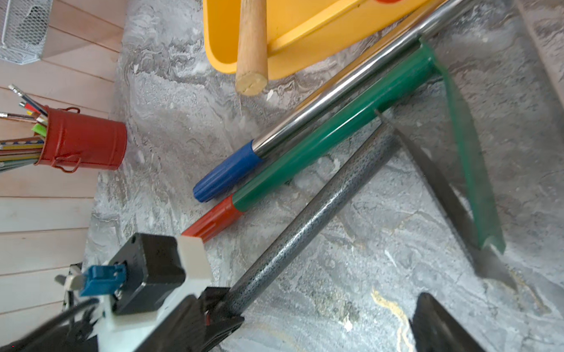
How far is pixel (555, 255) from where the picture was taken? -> 15.9 centimetres
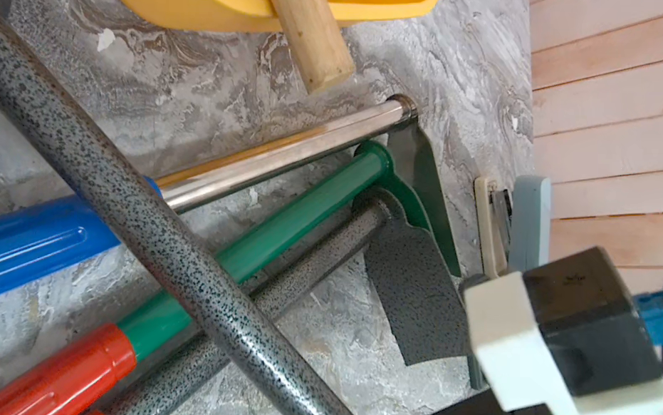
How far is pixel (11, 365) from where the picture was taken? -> 18.2 centimetres
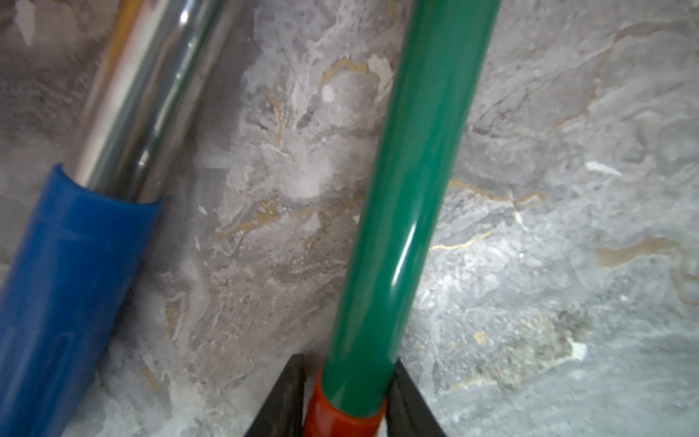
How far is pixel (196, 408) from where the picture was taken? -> 9.8 centimetres
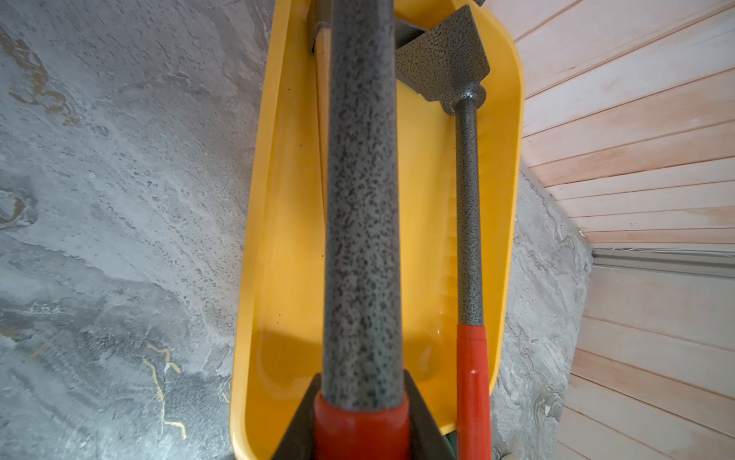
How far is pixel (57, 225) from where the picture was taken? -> 14.9 centimetres
